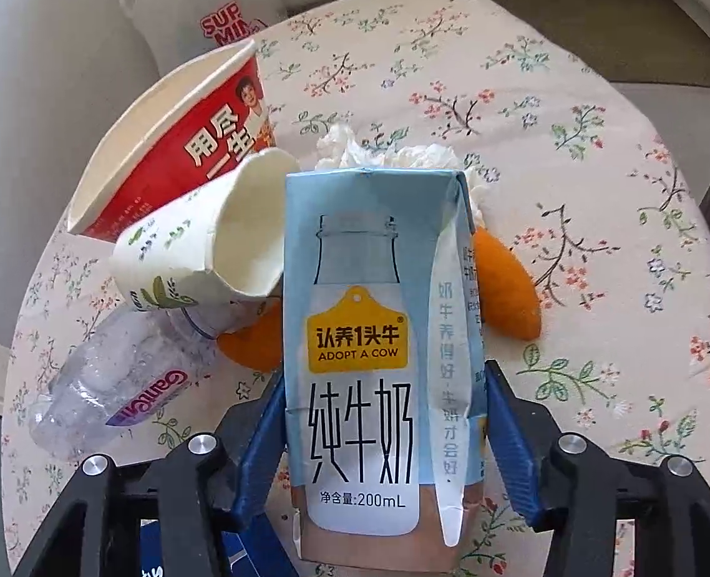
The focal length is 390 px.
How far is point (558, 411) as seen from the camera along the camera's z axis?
0.14 metres

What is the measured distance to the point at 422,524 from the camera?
0.09 m

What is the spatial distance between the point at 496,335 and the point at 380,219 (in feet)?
0.29

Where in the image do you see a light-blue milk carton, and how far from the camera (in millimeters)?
(372, 342), 102 millimeters

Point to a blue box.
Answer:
[263, 566]

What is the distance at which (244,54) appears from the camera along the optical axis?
0.17 metres

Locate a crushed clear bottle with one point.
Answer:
(122, 386)

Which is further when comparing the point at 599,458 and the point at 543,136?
the point at 543,136

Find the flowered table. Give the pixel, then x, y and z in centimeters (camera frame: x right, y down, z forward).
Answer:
(578, 180), at (11.6, -5.6, 17.2)

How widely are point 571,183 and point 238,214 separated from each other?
0.16 metres

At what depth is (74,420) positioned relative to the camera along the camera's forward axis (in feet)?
0.58

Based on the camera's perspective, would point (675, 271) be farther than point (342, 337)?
Yes

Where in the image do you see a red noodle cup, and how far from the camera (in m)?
(191, 143), 0.172 m

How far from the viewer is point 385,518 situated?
0.318 feet

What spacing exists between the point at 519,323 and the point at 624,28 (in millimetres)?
826

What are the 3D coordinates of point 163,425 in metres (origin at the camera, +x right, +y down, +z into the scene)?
(-0.115, 0.082, 0.200)

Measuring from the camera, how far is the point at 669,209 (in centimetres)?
14.7

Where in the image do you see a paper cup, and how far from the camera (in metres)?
[203, 242], 0.118 metres

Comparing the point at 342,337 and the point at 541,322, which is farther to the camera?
the point at 541,322

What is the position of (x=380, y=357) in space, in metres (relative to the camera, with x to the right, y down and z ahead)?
(0.007, 0.019, 0.102)

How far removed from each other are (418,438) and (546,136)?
0.591 ft

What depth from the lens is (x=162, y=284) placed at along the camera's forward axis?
130 millimetres

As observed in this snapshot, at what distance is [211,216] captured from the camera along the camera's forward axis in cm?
12.0
